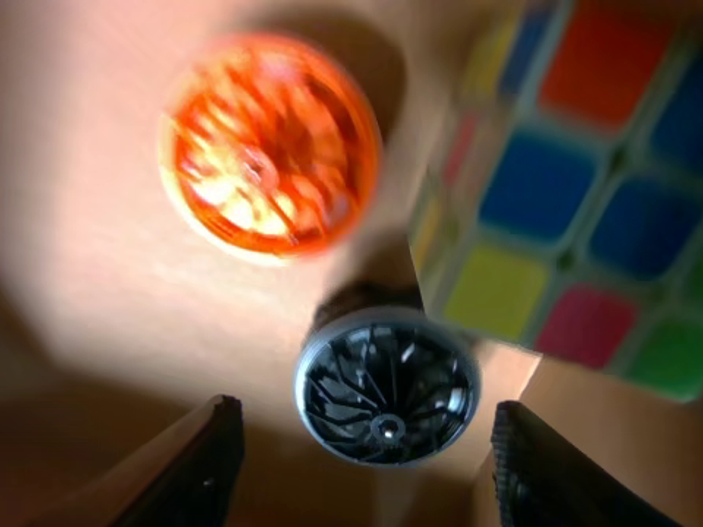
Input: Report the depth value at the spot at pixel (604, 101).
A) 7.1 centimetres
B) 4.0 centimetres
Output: A
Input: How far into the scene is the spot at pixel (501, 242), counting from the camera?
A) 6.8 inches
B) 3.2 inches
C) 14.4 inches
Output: B
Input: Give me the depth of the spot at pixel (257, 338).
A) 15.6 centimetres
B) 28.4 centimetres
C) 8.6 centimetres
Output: A
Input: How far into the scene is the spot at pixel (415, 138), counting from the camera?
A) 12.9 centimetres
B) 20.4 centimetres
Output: A
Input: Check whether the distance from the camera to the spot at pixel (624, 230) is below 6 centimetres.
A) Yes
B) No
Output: B
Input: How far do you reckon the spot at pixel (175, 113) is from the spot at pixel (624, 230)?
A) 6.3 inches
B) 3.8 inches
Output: B
